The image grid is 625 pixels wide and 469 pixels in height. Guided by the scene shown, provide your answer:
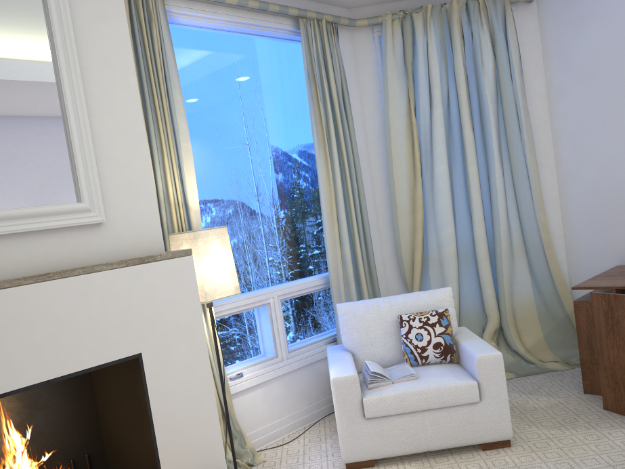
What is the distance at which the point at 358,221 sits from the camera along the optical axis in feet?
12.4

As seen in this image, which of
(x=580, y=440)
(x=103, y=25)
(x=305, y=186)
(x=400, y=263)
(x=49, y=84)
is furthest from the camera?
(x=400, y=263)

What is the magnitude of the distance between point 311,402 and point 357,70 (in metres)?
2.17

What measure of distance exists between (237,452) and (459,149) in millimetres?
2345

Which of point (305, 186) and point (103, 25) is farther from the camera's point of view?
point (305, 186)

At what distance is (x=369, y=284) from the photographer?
3775 mm

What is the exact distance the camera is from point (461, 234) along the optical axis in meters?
3.98

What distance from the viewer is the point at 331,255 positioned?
3.62 meters

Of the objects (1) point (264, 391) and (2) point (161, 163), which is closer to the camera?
(2) point (161, 163)

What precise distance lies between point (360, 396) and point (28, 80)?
1.86 meters

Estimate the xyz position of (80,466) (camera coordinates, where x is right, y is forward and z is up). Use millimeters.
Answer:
(-972, 2482, -973)

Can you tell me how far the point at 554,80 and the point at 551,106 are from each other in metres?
0.16

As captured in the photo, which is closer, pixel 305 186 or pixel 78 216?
pixel 78 216

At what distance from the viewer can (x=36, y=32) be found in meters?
2.15

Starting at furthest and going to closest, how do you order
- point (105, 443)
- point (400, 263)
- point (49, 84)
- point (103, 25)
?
1. point (400, 263)
2. point (105, 443)
3. point (103, 25)
4. point (49, 84)

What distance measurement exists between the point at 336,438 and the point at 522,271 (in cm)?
172

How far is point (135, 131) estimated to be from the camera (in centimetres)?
240

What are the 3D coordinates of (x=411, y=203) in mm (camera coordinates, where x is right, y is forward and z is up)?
(652, 3962, 202)

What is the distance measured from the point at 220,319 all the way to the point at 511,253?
6.56 feet

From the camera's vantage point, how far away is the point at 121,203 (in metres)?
2.33

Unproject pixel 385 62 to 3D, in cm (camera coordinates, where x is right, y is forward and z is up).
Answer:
(47, 393, 111)

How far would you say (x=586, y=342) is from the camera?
3248 millimetres

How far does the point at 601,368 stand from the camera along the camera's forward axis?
118 inches
